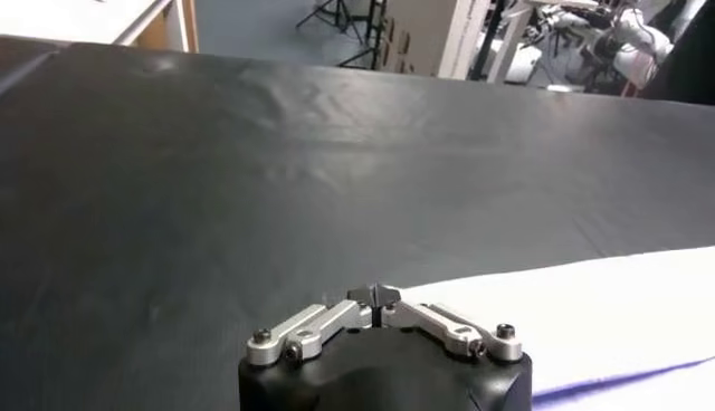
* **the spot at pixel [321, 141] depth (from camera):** 37.1 centimetres
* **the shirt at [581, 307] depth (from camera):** 25.2 centimetres
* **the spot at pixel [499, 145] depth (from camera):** 42.1 centimetres
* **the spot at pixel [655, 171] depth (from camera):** 43.4 centimetres
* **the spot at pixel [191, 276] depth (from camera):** 23.5 centimetres
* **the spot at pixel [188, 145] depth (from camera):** 33.3 centimetres
